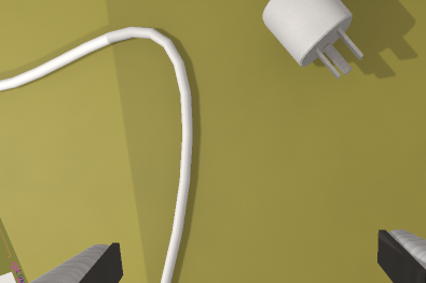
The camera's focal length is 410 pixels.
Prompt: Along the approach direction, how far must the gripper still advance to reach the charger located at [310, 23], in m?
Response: 0.070 m or so.

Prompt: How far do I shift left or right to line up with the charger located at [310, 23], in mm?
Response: From here, 27 mm to the right.

